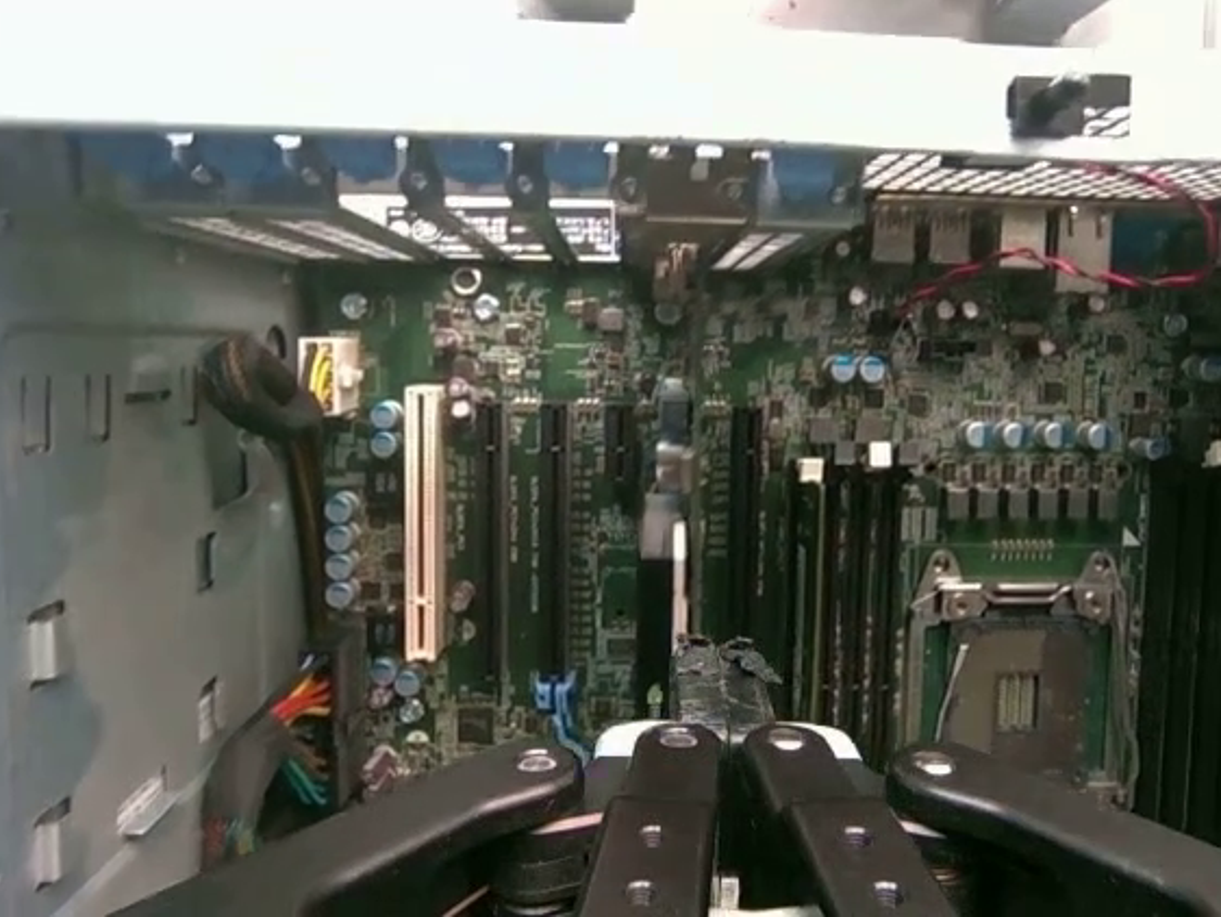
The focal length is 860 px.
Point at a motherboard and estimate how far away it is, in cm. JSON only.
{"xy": [867, 459], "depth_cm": 26.6}
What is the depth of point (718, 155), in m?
0.162
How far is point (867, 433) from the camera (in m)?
0.281
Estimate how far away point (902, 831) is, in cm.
8.6
